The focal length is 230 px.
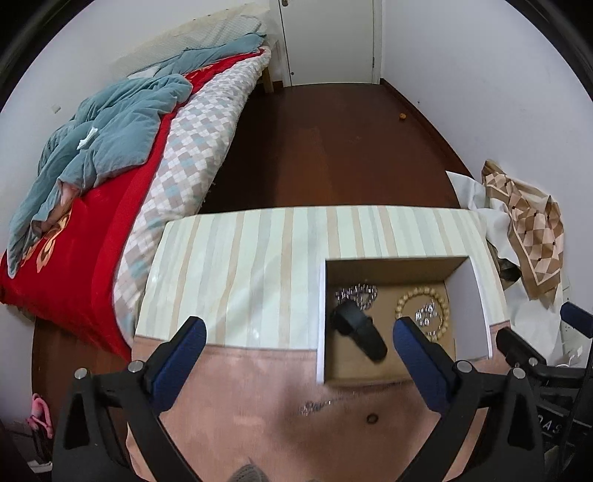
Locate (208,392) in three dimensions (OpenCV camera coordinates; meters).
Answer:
(-0.112, 0.176, 0.227)

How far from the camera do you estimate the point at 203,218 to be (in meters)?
0.370

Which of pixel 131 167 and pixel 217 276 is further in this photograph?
pixel 131 167

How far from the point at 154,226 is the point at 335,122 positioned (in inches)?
53.05

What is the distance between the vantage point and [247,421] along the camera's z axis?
0.209 meters

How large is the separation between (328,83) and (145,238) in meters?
2.227

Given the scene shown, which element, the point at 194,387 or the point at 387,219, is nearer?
the point at 194,387

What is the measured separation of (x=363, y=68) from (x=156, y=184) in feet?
7.198

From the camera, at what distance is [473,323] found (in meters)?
0.191

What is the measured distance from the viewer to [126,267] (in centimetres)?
29.5

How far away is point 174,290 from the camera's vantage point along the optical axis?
30.3cm

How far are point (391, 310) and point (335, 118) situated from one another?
1.459 m

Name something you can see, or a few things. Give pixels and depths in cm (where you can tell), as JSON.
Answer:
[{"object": "striped cloth", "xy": [241, 260], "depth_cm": 32.0}, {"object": "open cardboard box", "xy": [467, 297], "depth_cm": 21.0}, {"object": "small ring", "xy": [371, 419]}, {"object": "black watch strap", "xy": [358, 332], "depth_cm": 20.9}, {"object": "wooden bead bracelet", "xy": [440, 302]}, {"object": "thin silver chain", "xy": [315, 407]}]

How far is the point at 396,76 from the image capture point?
1373 mm

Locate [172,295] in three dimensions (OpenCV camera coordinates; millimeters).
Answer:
(-188, 65, 299)

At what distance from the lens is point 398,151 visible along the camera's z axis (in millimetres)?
1110

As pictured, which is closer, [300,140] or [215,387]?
[215,387]

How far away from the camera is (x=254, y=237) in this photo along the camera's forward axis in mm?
338
